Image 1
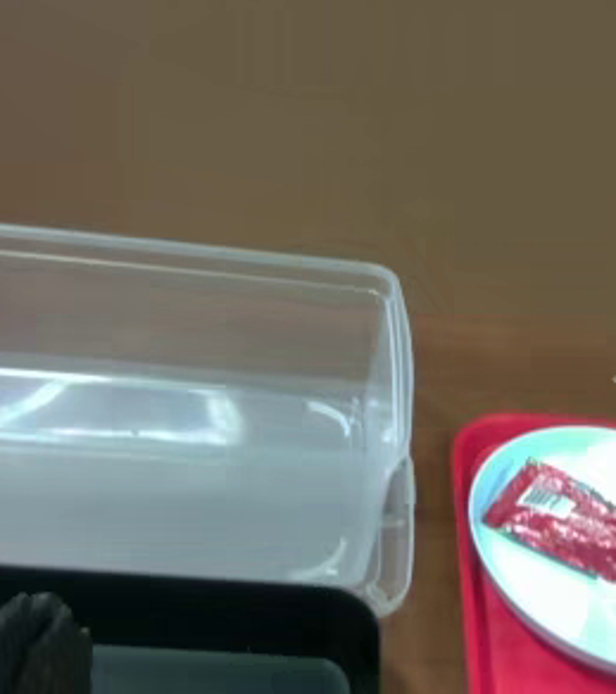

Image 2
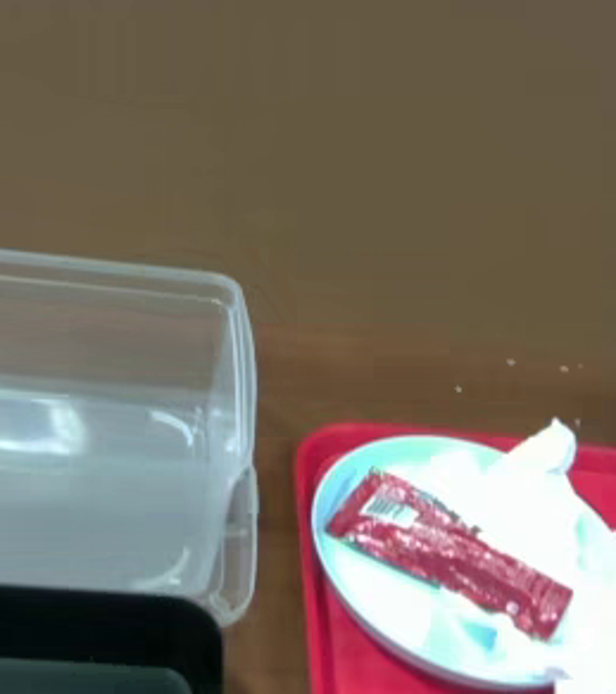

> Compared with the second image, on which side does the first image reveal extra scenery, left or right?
Left.
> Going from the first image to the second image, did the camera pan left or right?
Right.
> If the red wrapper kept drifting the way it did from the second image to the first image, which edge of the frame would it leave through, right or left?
Right.
